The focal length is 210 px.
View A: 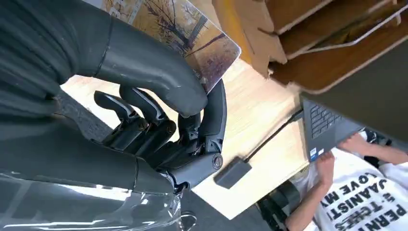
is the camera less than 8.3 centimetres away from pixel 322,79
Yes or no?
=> no
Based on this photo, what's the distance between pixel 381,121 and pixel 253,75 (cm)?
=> 16.9
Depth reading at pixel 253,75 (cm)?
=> 31.0
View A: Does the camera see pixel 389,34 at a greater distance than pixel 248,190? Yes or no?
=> no
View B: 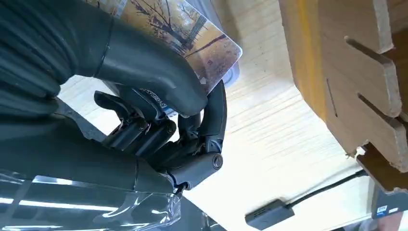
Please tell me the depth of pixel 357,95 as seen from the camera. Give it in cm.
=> 9.5
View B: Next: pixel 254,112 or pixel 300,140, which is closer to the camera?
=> pixel 254,112
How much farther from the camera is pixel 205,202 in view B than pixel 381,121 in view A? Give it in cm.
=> 6.6
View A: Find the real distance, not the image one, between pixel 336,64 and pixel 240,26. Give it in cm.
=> 9.1
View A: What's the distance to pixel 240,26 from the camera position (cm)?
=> 19.6
